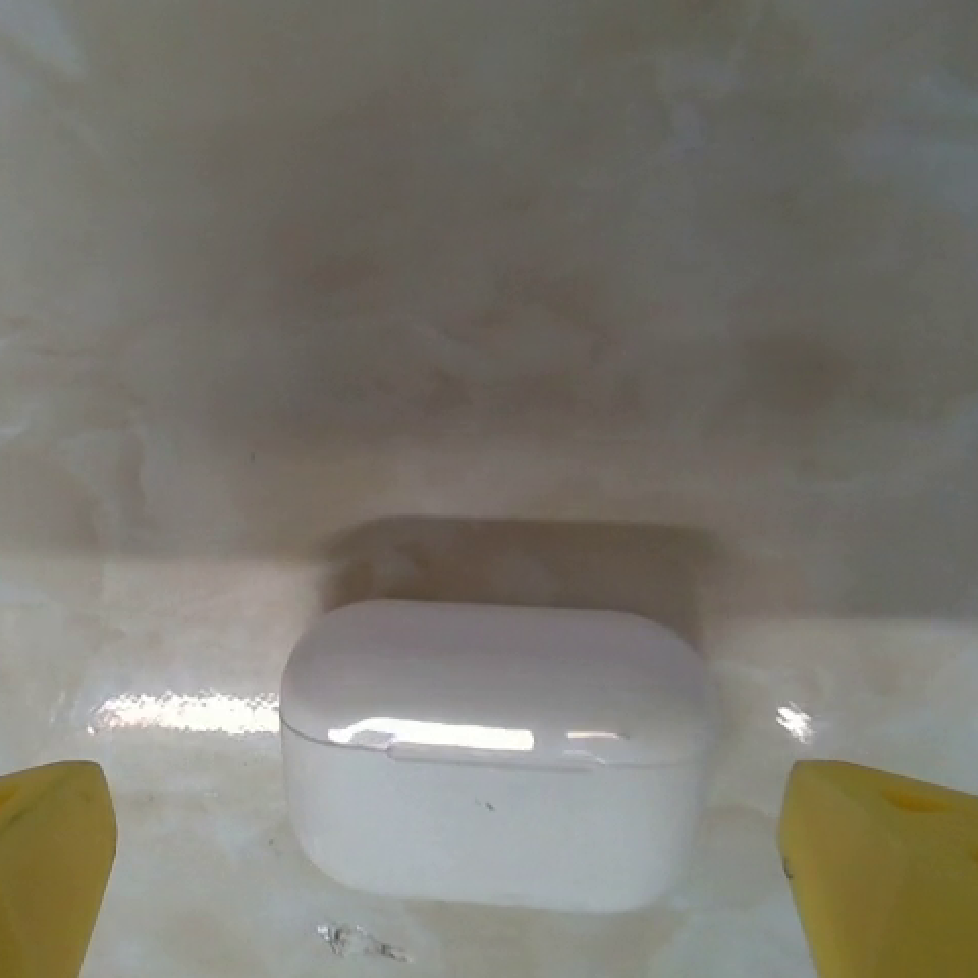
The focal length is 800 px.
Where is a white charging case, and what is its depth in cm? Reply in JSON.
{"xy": [485, 754], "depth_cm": 10.4}
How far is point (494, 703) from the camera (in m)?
0.10
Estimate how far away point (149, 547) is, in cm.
12.2
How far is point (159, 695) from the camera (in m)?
0.13
